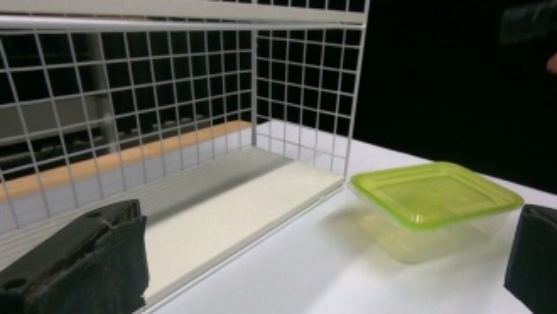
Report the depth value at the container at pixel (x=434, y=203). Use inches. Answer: Roughly 13.6 in.
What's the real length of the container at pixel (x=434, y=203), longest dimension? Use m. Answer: Roughly 0.161 m.
